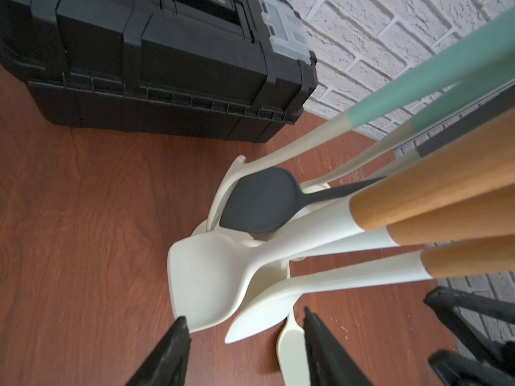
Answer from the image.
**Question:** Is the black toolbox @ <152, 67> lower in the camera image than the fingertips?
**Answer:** No.

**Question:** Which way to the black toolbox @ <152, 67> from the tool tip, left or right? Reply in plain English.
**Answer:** Relative to the gripper, the black toolbox @ <152, 67> is on the left.

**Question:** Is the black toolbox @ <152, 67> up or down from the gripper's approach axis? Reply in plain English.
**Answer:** In the tool frame, the vertical direction toward the black toolbox @ <152, 67> is up.

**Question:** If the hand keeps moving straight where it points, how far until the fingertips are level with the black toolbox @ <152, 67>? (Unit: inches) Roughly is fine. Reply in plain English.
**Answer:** The forward offset of the black toolbox @ <152, 67> from the gripper's fingertips along the gripper's axis is 9 in.

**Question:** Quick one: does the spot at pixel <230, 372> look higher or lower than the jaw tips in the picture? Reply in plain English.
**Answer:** The spot at pixel <230, 372> is lower in the picture.

